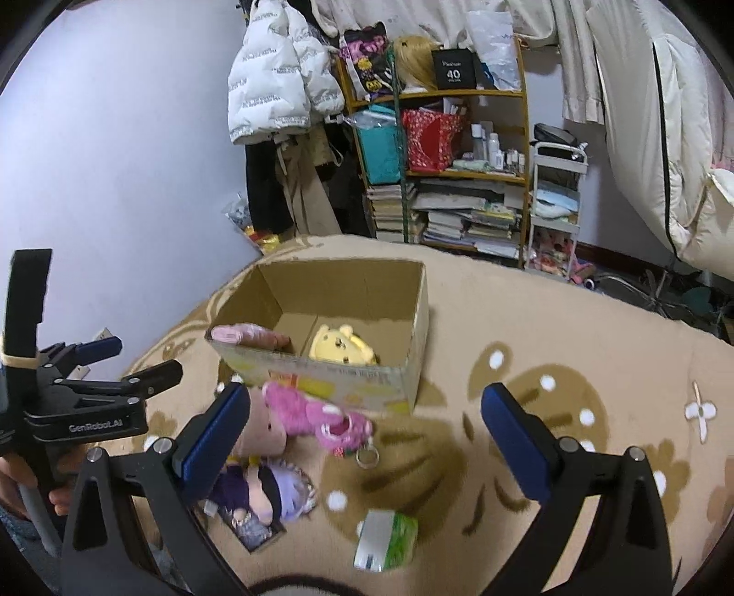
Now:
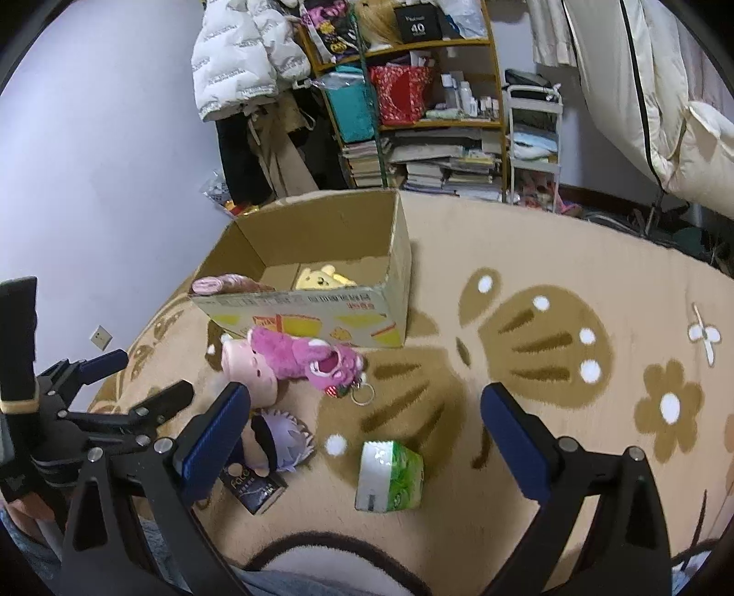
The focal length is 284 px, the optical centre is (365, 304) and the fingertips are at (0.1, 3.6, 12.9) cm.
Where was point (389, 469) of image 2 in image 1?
[388, 536]
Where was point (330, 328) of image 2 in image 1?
[343, 392]
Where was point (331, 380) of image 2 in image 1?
[340, 443]
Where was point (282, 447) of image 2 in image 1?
[287, 500]
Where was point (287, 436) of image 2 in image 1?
[293, 489]
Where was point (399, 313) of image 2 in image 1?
[412, 385]
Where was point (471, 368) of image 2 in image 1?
[473, 443]
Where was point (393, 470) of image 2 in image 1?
[392, 537]
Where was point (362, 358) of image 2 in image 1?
[371, 423]
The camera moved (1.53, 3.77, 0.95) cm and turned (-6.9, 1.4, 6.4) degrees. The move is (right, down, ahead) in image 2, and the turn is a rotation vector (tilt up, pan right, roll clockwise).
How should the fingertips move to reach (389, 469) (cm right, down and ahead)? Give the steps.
Match in image 1: (388, 536)
Lens distortion: too large to triangulate
Depth ~ 17.0 cm
Right of the camera ~ 1.6 cm
Down from the camera ~ 11.3 cm
From the fingertips = (right, down, depth) - fingertips = (1.6, 11.3, 17.0) - (0.1, 3.6, 12.9) = (1.5, 7.7, 4.1) cm
Would closing now pinch that exact spot? no
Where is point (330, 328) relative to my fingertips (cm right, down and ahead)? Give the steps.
Match in image 1: (343, 392)
Lens distortion: too large to triangulate
Depth ~ 29.7 cm
Right of the camera = (x - centre x) * depth / focal length = (330 - 365) * 29.7 / 284 = -3.7 cm
Down from the camera = (y - centre y) * depth / focal length = (328 - 304) * 29.7 / 284 = 2.5 cm
From the fingertips = (right, down, depth) - fingertips = (-3.7, 2.5, 29.7) - (0.1, 3.6, 12.9) = (-3.8, -1.1, 16.8) cm
Would closing now pinch that exact spot? no
